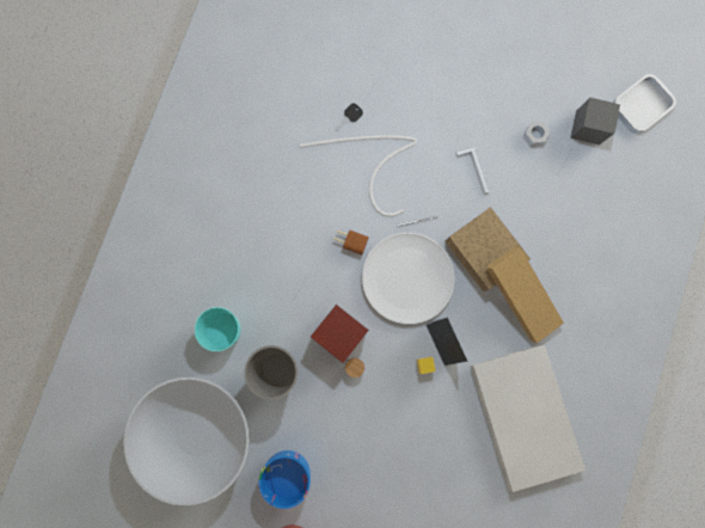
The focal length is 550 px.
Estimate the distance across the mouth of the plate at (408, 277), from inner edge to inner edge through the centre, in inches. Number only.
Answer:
5.3
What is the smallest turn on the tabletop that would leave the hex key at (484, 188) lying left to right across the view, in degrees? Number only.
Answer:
73
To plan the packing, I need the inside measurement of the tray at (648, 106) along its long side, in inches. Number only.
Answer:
2.9
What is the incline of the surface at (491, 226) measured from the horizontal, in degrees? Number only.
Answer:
0
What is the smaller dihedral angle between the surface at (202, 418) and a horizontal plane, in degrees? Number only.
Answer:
0
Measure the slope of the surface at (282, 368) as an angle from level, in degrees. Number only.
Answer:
0
